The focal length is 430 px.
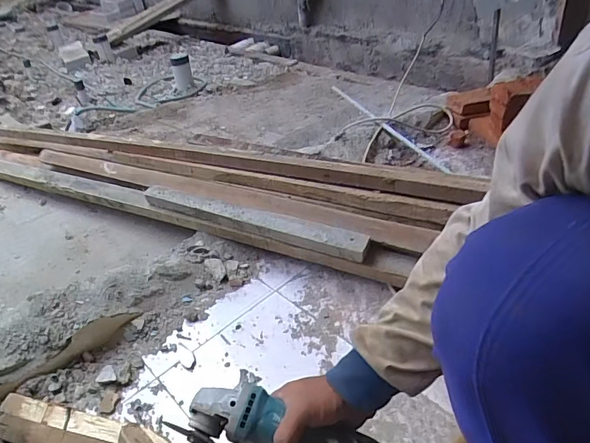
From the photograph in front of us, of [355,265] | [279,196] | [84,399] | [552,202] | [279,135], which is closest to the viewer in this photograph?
[552,202]

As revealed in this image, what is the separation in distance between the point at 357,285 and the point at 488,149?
680 mm

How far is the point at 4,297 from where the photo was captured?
37.63 inches

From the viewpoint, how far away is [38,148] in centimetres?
144.5

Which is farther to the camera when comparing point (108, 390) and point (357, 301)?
point (357, 301)

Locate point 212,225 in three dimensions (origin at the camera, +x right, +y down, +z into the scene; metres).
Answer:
(-0.196, 0.010, 1.009)

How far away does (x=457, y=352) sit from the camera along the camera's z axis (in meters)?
0.261

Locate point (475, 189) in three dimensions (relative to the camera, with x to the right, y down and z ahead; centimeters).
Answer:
(35.0, -6.2, 87.5)

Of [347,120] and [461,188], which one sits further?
[347,120]

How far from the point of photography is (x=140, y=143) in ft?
4.099

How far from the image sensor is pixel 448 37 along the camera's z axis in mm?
2583

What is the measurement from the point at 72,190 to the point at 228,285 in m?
0.624

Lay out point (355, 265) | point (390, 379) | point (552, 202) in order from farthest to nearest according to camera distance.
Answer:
point (355, 265), point (390, 379), point (552, 202)

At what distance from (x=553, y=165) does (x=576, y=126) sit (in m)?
0.030

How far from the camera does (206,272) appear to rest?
37.72 inches

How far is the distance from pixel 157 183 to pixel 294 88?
1146mm

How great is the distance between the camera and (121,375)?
2.510 ft

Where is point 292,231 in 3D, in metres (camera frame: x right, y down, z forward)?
(-0.007, 0.020, 0.918)

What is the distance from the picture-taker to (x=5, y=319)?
76.9 centimetres

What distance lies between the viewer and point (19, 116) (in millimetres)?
2254

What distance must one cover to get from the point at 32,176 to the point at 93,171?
256 mm

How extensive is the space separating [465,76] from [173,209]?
82.93 inches

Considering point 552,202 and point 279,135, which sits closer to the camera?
point 552,202
